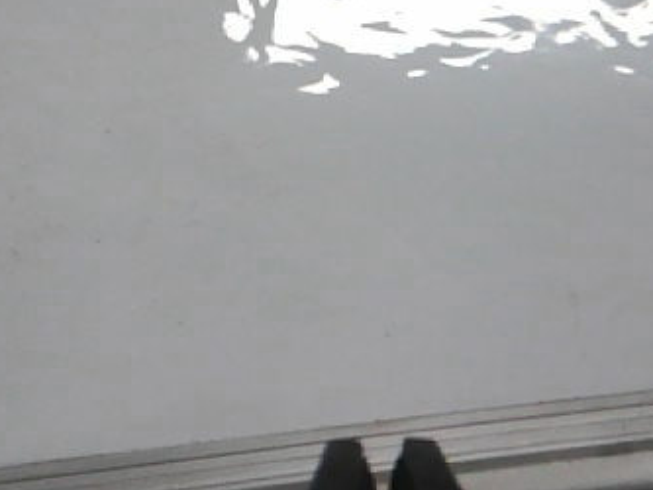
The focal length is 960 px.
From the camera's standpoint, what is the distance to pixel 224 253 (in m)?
0.170

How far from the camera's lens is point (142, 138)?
17.3cm

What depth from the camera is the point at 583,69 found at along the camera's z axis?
0.186 metres

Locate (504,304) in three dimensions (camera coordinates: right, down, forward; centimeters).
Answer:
(3.2, 1.1, 17.3)

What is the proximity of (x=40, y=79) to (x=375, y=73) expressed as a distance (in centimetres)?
6.0

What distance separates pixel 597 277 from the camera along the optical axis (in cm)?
17.6

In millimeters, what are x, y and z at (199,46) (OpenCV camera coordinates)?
(-23, -36, 177)

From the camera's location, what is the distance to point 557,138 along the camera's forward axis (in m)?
0.182

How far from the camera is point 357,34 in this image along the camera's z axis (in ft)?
0.597

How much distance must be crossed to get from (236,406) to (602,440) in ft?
0.211

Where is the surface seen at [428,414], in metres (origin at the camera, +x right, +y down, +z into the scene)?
(0.018, 0.029, 0.167)

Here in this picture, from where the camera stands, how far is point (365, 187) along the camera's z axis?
0.175 m

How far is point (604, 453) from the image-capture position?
0.168 meters

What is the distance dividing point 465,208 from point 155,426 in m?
0.066

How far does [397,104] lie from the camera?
0.589ft

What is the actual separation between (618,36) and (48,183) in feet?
0.367
